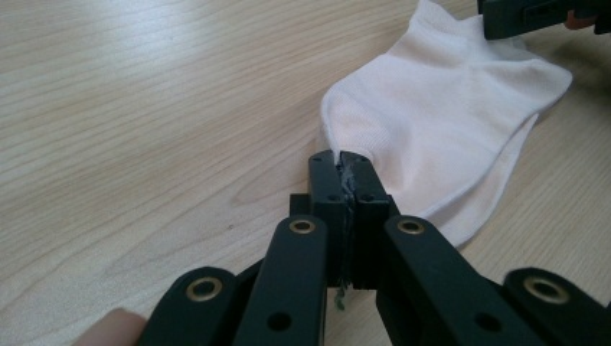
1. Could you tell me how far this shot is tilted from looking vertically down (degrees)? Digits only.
31
